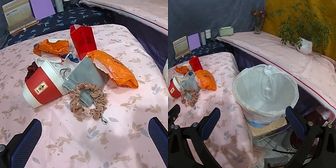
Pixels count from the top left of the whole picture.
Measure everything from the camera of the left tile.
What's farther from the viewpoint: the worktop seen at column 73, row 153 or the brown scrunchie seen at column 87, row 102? The brown scrunchie.
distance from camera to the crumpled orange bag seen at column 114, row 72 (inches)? Around 10.5 in.
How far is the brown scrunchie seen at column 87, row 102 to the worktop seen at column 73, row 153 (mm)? Around 103 mm.
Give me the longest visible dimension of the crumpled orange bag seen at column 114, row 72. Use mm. Around 135 mm.
